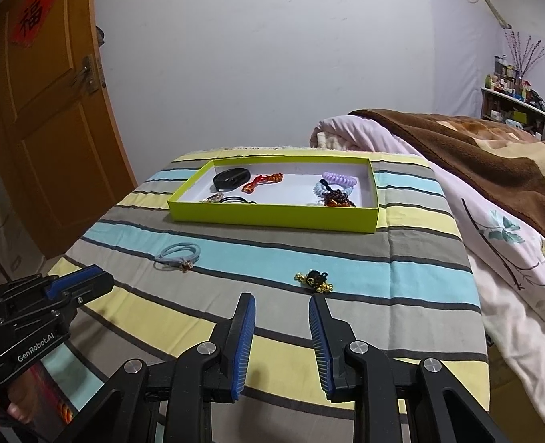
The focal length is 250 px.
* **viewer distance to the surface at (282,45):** 110 centimeters
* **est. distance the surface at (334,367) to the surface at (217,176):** 38 centimeters
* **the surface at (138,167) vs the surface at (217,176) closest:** The surface at (217,176)
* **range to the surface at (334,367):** 7 centimeters
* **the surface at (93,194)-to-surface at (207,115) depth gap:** 23 centimeters
